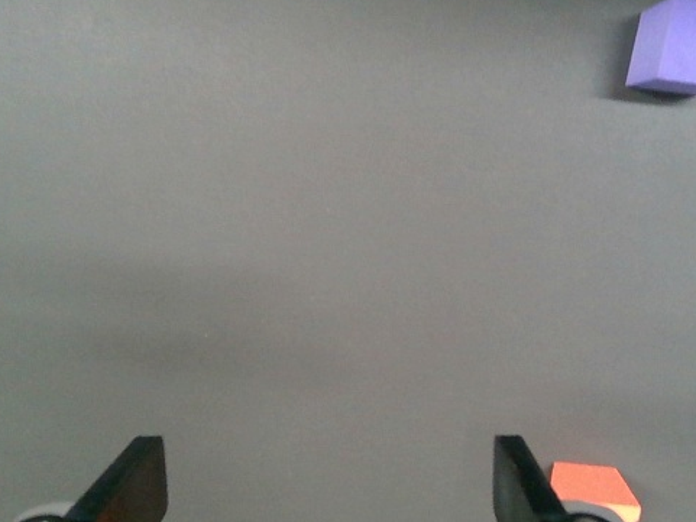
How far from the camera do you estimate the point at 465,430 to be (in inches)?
21.42

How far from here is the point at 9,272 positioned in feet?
1.808

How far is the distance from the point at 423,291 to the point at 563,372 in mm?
154

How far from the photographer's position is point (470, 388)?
1.755 ft

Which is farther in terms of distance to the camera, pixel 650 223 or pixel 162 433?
pixel 162 433

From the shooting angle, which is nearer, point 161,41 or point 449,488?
point 161,41

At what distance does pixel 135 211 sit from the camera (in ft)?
1.732

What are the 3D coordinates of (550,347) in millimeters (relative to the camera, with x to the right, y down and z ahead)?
(189, 81, 520)

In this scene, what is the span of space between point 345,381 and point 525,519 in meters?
0.433

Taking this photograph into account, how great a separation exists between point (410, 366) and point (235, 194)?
231 mm

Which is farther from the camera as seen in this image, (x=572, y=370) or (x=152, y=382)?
(x=152, y=382)

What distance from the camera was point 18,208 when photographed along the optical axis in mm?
537

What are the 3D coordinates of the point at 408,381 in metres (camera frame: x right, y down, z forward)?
(0.058, 0.115, 0.539)

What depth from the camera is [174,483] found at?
584 mm

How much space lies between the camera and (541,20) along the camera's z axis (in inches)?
18.27

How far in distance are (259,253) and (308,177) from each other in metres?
0.086

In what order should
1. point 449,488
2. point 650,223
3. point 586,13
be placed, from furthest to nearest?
point 449,488 → point 650,223 → point 586,13

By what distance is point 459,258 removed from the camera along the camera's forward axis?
20.08 inches

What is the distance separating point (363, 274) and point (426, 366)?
10.8cm

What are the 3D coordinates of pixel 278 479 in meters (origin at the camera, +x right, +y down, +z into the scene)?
(-0.071, 0.223, 0.572)

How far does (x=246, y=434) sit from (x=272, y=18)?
0.396m

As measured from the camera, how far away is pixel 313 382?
0.547 metres

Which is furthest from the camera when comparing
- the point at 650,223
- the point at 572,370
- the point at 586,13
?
the point at 572,370
